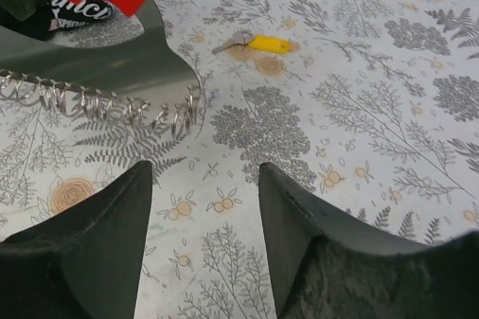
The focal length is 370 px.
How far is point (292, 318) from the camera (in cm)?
9.0
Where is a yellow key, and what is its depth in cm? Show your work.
Pixel: (262, 43)
Edges: (250, 41), (290, 47)
Size in pixels = √((290 − 250)² + (47 − 41)²) = 40 px
Physical size ≈ 4.4 cm
Depth = focal length × physical size ÷ size in pixels = 370 × 4.4 ÷ 40 = 40.7 cm
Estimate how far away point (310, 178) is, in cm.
32.0
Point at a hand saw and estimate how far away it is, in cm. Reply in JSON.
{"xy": [133, 82], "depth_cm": 18.0}
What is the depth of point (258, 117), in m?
0.359
